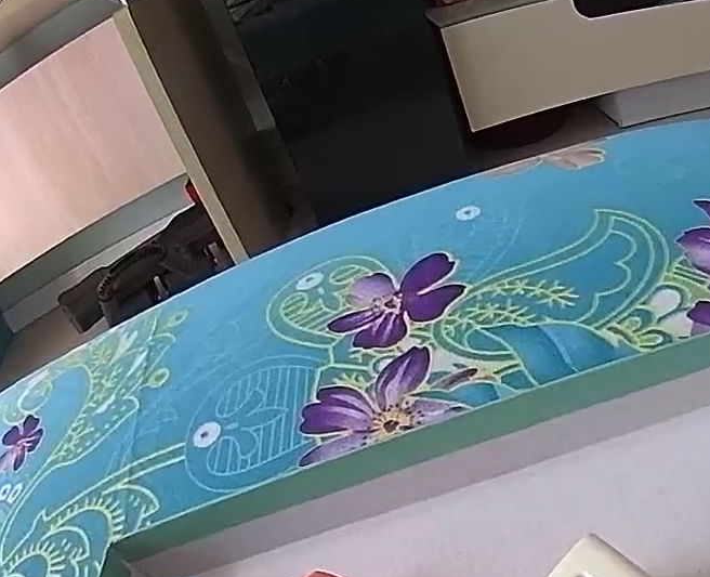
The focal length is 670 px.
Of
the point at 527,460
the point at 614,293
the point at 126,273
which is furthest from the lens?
the point at 126,273

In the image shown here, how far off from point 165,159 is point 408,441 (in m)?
1.337

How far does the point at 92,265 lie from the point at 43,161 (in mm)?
401

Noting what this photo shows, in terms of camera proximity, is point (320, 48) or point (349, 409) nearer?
point (349, 409)

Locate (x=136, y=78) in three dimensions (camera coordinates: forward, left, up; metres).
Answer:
(1.316, 0.470, 0.460)

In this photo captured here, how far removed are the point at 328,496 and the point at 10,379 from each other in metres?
1.605

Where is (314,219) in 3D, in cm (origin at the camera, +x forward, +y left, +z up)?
(143.1, 9.0, 15.1)

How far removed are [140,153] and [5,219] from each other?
1.211 ft

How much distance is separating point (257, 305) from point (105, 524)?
0.142m

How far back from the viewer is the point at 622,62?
122.4 centimetres

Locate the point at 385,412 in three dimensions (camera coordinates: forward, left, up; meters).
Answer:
(0.267, -0.012, -0.050)

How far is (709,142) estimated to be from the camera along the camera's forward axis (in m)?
0.341

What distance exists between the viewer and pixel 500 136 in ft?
4.562

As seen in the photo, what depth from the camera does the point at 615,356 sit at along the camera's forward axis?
0.242m

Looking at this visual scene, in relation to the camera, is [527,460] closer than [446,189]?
Yes

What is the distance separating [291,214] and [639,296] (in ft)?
4.085

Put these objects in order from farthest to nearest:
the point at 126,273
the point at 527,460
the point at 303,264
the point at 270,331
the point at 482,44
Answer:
the point at 482,44 → the point at 126,273 → the point at 303,264 → the point at 270,331 → the point at 527,460

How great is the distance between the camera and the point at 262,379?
0.315 meters

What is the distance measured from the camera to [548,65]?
1.224 metres

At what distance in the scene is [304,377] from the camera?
1.000 ft

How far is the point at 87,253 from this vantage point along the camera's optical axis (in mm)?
1681

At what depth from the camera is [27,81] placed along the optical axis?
4.175ft

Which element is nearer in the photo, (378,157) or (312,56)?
(312,56)
